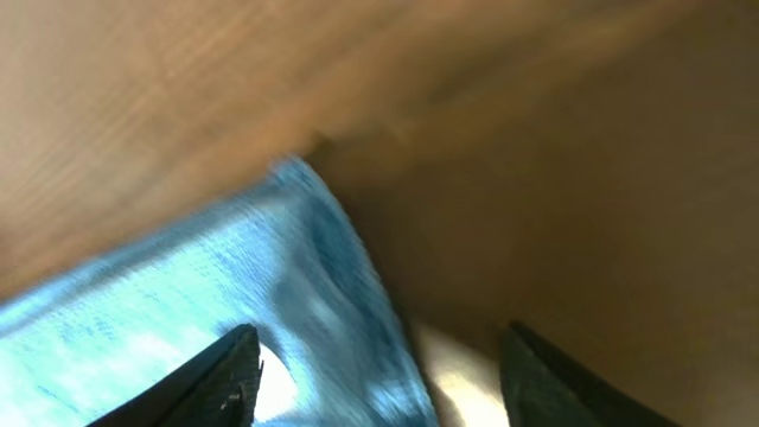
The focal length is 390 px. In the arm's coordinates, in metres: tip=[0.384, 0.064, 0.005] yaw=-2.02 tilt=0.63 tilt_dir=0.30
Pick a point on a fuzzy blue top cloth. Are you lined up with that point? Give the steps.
Fuzzy blue top cloth: at (262, 265)
Where the gripper would land if lowered vertically: (401, 334)
Error right in the image ≈ -0.052 m
Error up in the image ≈ 0.017 m
Image right, in the arm's axes = (cos(yaw), sin(yaw)) = (cos(-2.02), sin(-2.02)) = (-0.434, -0.901)
Image up, in the arm's axes = (-sin(yaw), cos(yaw)) = (0.901, -0.434)
Move = error right * image right + error up * image up = -0.052 * (-0.434, -0.901) + 0.017 * (0.901, -0.434) = (0.038, 0.039) m
Goal = tip + move = (0.384, 0.064) + (0.038, 0.039) = (0.422, 0.103) m
Length of the move = sqrt(0.038^2 + 0.039^2) = 0.054 m
Lined up (within 0.02 m)? 0.054 >= 0.02, so no
